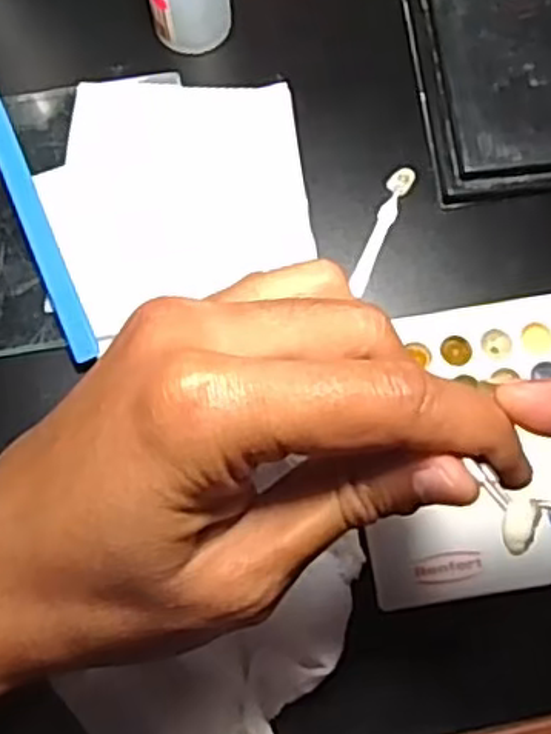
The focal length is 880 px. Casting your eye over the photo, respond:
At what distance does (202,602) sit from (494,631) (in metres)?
0.16

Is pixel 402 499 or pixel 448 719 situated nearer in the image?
pixel 402 499

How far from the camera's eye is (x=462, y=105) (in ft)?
1.05

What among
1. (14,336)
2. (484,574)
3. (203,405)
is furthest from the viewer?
(14,336)

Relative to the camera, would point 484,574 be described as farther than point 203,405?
Yes

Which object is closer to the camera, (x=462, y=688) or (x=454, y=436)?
(x=454, y=436)

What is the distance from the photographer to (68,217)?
31.8 cm

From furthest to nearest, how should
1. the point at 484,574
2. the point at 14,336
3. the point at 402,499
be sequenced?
the point at 14,336
the point at 484,574
the point at 402,499

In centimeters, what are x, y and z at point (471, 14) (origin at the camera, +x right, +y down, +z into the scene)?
(7.4, -13.3, 32.6)

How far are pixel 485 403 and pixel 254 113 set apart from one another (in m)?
0.17

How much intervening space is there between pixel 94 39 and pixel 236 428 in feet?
1.08

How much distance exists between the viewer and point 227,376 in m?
0.18

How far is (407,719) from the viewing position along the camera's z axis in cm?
31.7

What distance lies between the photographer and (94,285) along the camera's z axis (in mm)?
310

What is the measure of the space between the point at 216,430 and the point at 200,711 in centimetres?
12.8

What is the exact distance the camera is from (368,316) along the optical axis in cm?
21.6

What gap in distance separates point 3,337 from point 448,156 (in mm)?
174

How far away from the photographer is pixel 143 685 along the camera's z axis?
0.894 feet

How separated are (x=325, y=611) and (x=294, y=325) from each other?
0.11 metres

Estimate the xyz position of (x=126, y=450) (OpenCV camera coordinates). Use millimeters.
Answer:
(-31, 17, 184)

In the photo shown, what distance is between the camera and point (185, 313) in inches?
8.01

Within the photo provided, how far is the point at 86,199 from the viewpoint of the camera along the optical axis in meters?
0.32

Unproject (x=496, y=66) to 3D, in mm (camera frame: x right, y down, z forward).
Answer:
(82, -111, 322)
